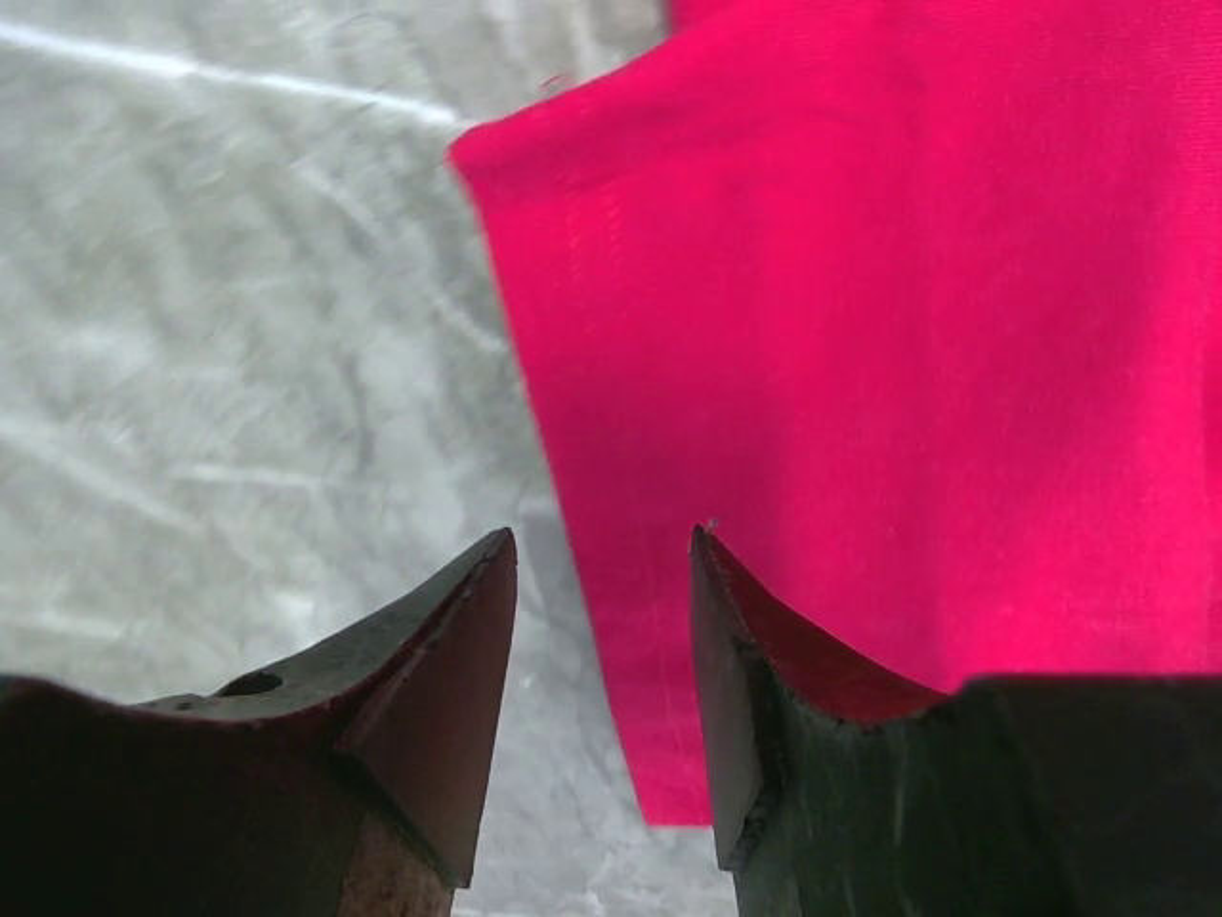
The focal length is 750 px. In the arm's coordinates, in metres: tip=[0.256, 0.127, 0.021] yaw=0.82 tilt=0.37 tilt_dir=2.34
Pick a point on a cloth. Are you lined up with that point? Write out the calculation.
Cloth: at (860, 268)
Where the gripper would land: (600, 515)
Offset right in the image ≈ 0.046 m
Offset up in the image ≈ 0.053 m
Image right, in the arm's axes = (cos(yaw), sin(yaw)) = (cos(0.82), sin(0.82)) = (0.682, 0.731)
Image up, in the arm's axes = (-sin(yaw), cos(yaw)) = (-0.731, 0.682)
Move = offset right · image right + offset up · image up = 0.046 · (0.682, 0.731) + 0.053 · (-0.731, 0.682) = (-0.007, 0.070) m
Goal = tip + move = (0.256, 0.127) + (-0.007, 0.070) = (0.249, 0.197) m
Length of the move = √((-0.007)² + 0.070²) = 0.070 m
Lined up (within 0.02 m)? 0.070 ≥ 0.02, so no
